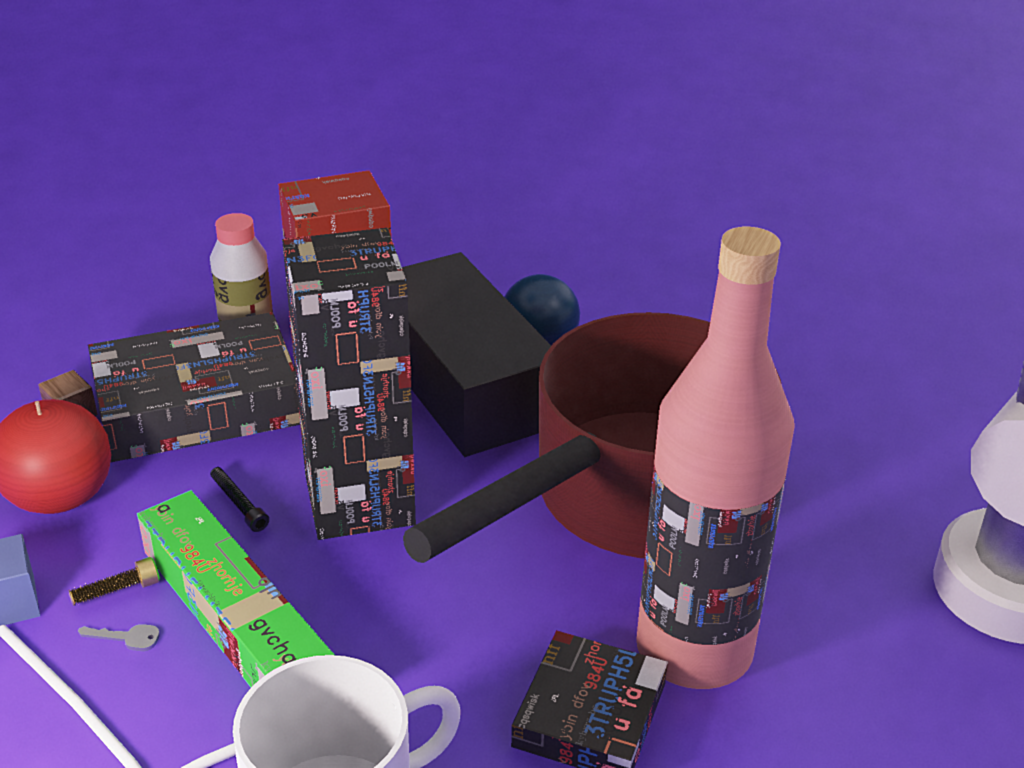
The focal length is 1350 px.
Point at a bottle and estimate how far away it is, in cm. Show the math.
Pixel: (239, 269)
Opposite edges: (233, 214), (245, 316)
Size in the image = √((245 - 233)² + (316 - 214)²) = 103 px
True size ≈ 8.5 cm
Depth = focal length × true size / size in the image = 1350 × 8.5 / 103 = 111.4 cm
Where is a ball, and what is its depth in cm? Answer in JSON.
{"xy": [546, 305], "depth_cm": 109.1}
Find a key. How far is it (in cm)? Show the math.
Pixel: (130, 637)
Opposite edges: (89, 637), (158, 637)
Size in the image = 158 - 89 = 69 px
True size ≈ 4.4 cm
Depth = focal length × true size / size in the image = 1350 × 4.4 / 69 = 86.1 cm
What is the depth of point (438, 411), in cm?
104.8
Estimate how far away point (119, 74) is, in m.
1.577
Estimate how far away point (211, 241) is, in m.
1.276
